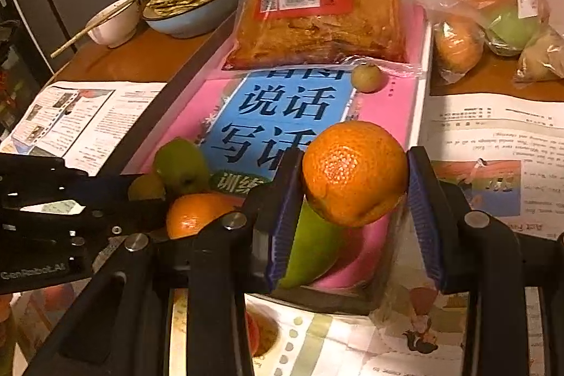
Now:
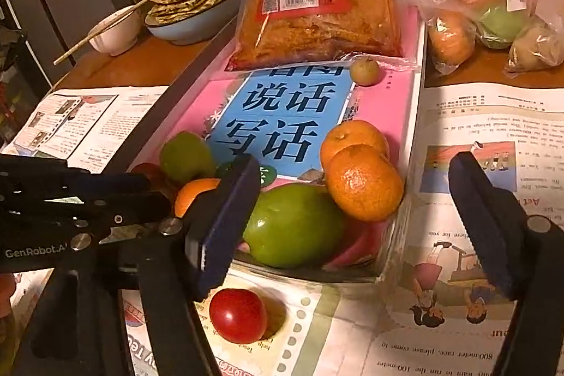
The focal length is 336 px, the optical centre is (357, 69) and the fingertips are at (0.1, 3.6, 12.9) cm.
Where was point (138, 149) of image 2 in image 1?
[132, 151]
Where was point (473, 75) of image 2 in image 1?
[480, 84]
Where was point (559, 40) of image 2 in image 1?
out of view
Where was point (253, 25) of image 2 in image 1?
[251, 23]
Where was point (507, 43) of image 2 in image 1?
[516, 51]
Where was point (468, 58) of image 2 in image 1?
[476, 65]
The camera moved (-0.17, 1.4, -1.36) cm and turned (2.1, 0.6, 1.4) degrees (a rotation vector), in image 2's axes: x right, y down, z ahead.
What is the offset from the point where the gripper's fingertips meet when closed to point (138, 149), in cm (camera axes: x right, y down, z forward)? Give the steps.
Same point in image 1: (132, 151)
Lens distortion: too large to triangulate
Depth ≈ 23.4 cm
Right of the camera ≈ -18.5 cm
Down from the camera ≈ 6.8 cm
From the fingertips = (right, down, depth) − fingertips = (-18.5, 6.8, 23.4) − (0.1, 3.6, 12.9) = (-18.6, 3.2, 10.5) cm
Would closing now pinch that exact spot? no
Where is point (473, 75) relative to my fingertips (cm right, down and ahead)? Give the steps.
Same point in image 1: (480, 84)
Lens distortion: small
Without the rotation = (480, 84) rotated by (-2.1, -0.6, -1.4) degrees = (477, 93)
Parallax in y = 93 − 75 = 18 px
Pixels from centre = 93 − 69 = 24 px
Depth = (focal length × move down − pixels from centre × move ahead) ÷ parallax = (336 × 1.4 − 24 × (-1.36)) ÷ 18 = (470.4 − (-32.64)) ÷ 18 = 503.04 ÷ 18 = 27.9 cm
Right of the camera ≈ 10.1 cm
Down from the camera ≈ 0.5 cm
From the fingertips = (right, down, depth) − fingertips = (10.1, 0.5, 27.9) − (0.1, 3.6, 12.9) = (10.0, -3.1, 15.0) cm
Would closing now pinch that exact spot? no
